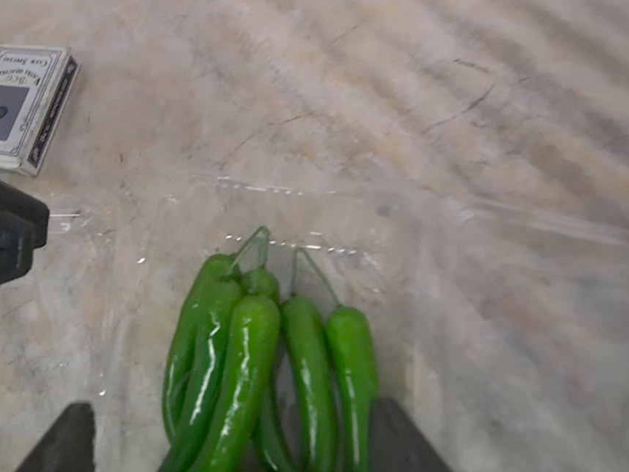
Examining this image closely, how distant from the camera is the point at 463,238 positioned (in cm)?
28.3

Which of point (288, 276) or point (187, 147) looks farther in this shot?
point (187, 147)

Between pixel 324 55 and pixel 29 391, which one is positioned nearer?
pixel 29 391

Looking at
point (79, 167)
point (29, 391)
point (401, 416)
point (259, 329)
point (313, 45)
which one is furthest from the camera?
point (313, 45)

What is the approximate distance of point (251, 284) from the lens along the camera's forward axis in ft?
0.809

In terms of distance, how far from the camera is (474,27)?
32.7 centimetres

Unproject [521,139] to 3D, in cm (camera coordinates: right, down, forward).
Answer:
(11.5, -5.4, 30.0)

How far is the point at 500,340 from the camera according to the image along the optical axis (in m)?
0.266

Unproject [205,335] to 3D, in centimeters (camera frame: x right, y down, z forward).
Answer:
(-5.1, 4.1, 22.6)

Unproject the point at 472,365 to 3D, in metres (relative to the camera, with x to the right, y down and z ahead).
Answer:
(0.072, 0.055, 0.263)

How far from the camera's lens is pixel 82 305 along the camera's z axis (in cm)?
27.7

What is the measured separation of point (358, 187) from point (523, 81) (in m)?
0.119

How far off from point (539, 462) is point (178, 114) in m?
0.259

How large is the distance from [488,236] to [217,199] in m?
0.152

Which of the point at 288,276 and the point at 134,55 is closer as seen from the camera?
the point at 288,276

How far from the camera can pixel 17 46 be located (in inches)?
12.70

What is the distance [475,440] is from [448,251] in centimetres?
8.3

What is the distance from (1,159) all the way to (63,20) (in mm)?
131

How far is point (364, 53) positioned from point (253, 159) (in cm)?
10.2

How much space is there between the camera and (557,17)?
32.6 cm

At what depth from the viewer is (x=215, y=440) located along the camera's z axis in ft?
0.682

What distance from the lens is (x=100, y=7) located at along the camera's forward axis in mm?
354

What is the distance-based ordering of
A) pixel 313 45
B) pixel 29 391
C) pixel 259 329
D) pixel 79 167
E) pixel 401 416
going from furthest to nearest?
1. pixel 313 45
2. pixel 79 167
3. pixel 29 391
4. pixel 259 329
5. pixel 401 416
